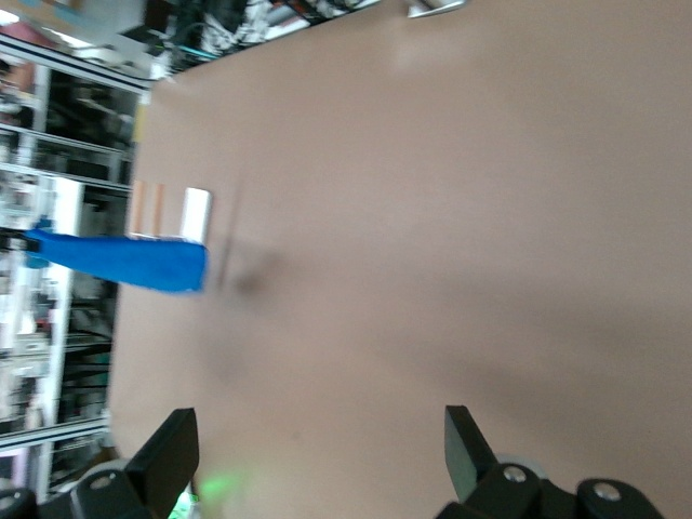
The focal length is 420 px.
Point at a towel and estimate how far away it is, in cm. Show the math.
Location: (119, 263)
Opposite edges: (109, 280), (114, 237)
Size in the image = sqrt((114 - 109)**2 + (280 - 237)**2) = 43 px
Actual size ~ 7.2 cm
Depth = focal length * actual size / size in the image = 420 * 7.2 / 43 = 70.3 cm
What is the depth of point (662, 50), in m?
0.358
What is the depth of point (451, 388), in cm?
47.9
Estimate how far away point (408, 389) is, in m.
0.524
